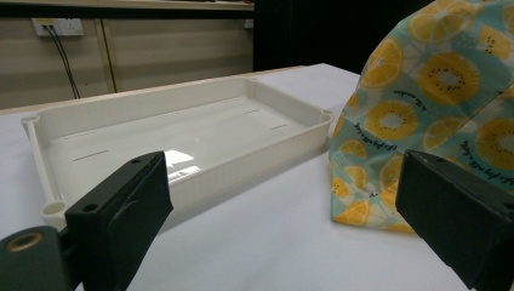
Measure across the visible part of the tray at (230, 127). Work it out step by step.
Real size ≈ 30.0 cm
Edge pixels: (37, 169), (328, 127)
Size in the image = √((328 - 37)² + (169 - 127)²) = 294 px
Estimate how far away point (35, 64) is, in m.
1.156
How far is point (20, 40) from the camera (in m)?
1.092
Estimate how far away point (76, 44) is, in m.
1.236
